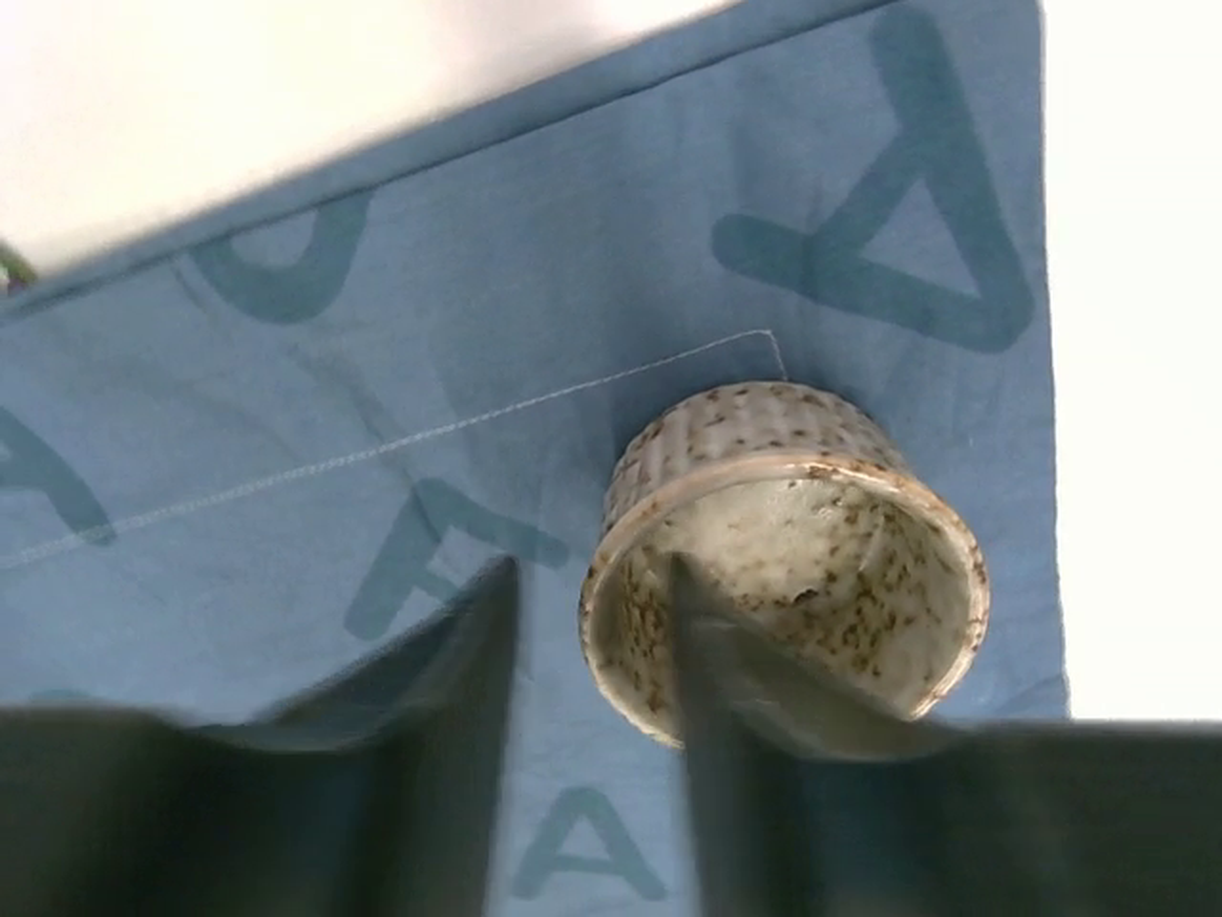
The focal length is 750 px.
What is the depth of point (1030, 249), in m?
0.134
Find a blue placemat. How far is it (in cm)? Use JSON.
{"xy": [277, 428], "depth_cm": 15.9}
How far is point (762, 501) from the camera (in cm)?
15.8
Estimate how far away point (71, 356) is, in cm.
15.2
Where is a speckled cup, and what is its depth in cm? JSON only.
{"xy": [871, 530], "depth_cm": 16.2}
